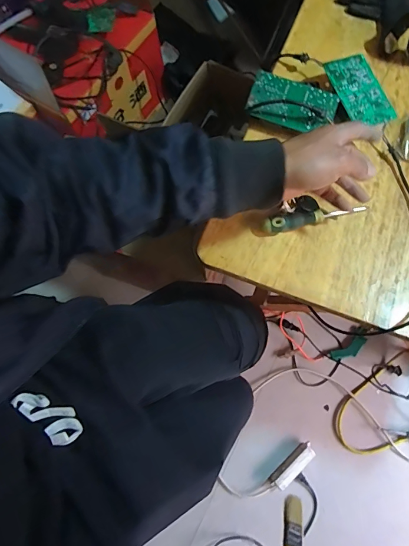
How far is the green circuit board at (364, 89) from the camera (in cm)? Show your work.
Edge pixels: (342, 58), (378, 124)
Physical size across the view ≈ 11.2 cm
Apparent size = √((378 − 342)² + (124 − 58)²) = 75 px
Focal length ≈ 370 px
Distance = focal length × physical size ÷ apparent size = 370 × 11.2 ÷ 75 = 55.3 cm
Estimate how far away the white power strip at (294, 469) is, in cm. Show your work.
Edge pixels: (311, 447), (274, 485)
Physical size across the view ≈ 13.0 cm
Apparent size = √((311 − 274)² + (485 − 447)²) = 53 px
Distance = focal length × physical size ÷ apparent size = 370 × 13.0 ÷ 53 = 90.8 cm
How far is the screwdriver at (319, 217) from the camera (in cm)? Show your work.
Edge pixels: (262, 229), (364, 206)
Physical size across the view ≈ 14.3 cm
Apparent size = √((364 − 262)² + (229 − 206)²) = 105 px
Distance = focal length × physical size ÷ apparent size = 370 × 14.3 ÷ 105 = 50.4 cm
